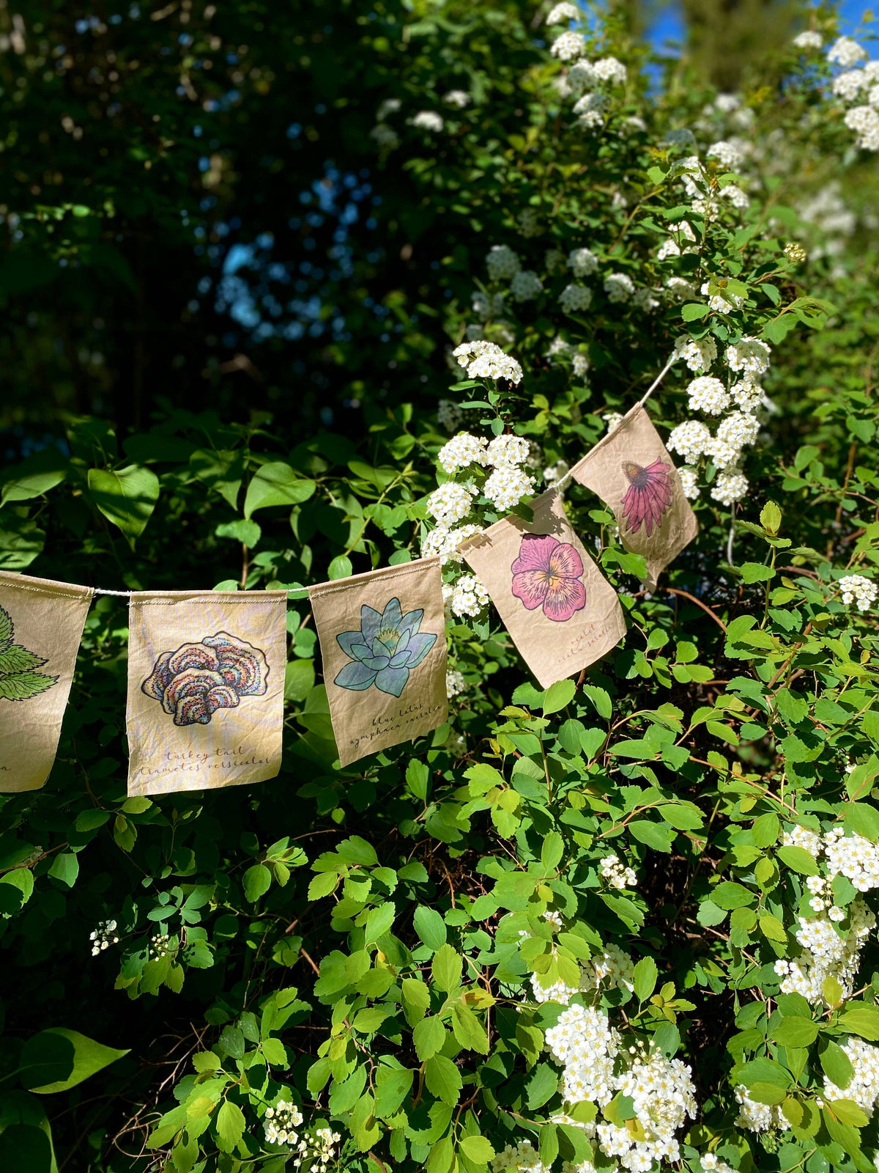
Looking through the camera, the wrinkled fabric flag located at column 384, row 656 is about 0.748 metres away.
The depth of the tan fabric flag located at column 205, row 688 is 0.716 metres.
For the point at column 371, row 704 versus the point at column 568, row 370, the deeper object is the point at column 568, row 370.
